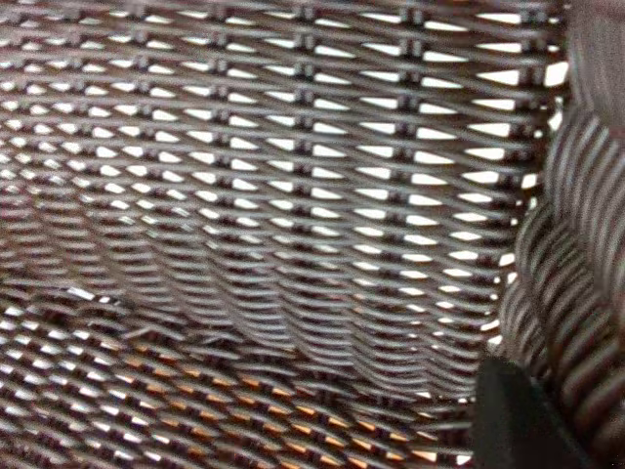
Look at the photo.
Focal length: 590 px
What's the distance from my viewpoint to the spot at pixel x=419, y=376?
A) 21.5 centimeters
B) 14.7 centimeters
Answer:
A)
Give the depth of the spot at pixel x=419, y=384 relative to the camera.
A) 21.7 centimeters
B) 10.2 centimeters
Answer:
A)
Now find how far the spot at pixel x=415, y=404 is from the spot at pixel x=419, y=384. Use cm.
Answer:
0.8 centimeters.
depth from camera for the spot at pixel x=415, y=404
A) 21.9 centimeters
B) 93.0 centimeters
C) 45.1 centimeters
Answer:
A)
